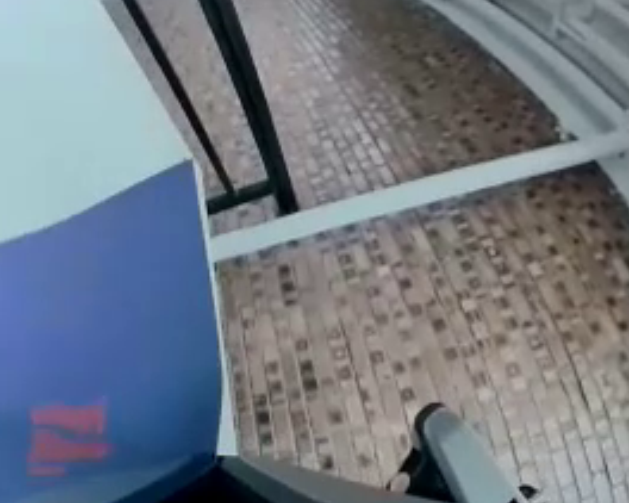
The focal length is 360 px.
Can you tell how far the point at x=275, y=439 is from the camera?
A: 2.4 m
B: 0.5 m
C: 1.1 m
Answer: C
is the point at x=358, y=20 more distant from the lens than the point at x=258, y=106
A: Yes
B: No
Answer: A
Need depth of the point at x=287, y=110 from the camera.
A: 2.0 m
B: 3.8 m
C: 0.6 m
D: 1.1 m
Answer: A
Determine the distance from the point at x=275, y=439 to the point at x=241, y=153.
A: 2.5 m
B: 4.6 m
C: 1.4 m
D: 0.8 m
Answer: C
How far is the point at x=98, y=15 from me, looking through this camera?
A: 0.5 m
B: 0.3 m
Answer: A
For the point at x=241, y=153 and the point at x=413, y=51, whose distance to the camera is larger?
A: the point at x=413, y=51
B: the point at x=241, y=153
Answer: A
